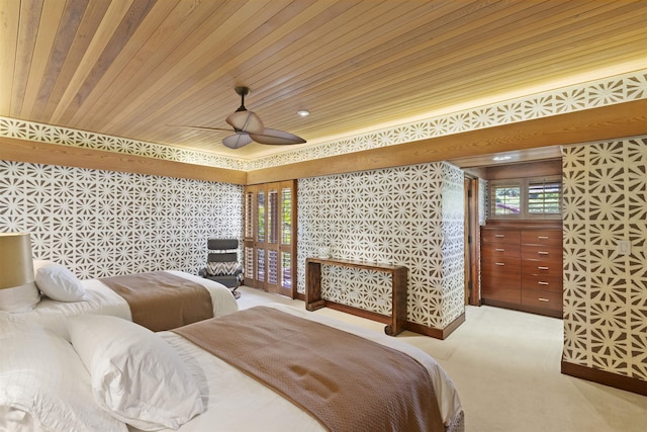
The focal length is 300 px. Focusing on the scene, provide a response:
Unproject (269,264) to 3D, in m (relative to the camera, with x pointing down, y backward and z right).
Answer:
(0.91, -5.55, -1.01)

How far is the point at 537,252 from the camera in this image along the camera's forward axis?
4312mm

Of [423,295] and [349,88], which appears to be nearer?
[349,88]

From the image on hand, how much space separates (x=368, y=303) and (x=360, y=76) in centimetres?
294

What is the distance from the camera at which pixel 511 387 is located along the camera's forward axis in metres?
2.46

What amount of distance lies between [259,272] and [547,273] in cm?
471

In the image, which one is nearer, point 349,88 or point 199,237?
point 349,88

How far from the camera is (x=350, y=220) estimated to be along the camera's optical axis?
4.42 m

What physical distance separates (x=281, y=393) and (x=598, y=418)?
2378 mm

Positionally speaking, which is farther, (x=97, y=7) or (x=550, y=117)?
(x=550, y=117)

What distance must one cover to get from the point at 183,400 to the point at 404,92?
9.86ft

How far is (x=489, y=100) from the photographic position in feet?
10.5

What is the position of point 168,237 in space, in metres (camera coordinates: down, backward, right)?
(0.35, -4.94, -2.59)

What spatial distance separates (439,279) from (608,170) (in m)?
1.83

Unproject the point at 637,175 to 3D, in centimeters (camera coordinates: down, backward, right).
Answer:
(-33, -242, 257)

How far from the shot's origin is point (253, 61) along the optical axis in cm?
232

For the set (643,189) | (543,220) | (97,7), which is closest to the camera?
(97,7)

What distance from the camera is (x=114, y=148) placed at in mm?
4500

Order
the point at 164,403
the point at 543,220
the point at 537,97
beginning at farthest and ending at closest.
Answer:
the point at 543,220 → the point at 537,97 → the point at 164,403

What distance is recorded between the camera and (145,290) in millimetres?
2961

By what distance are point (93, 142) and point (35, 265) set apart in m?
2.39

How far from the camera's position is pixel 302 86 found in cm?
281

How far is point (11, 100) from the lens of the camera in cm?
312
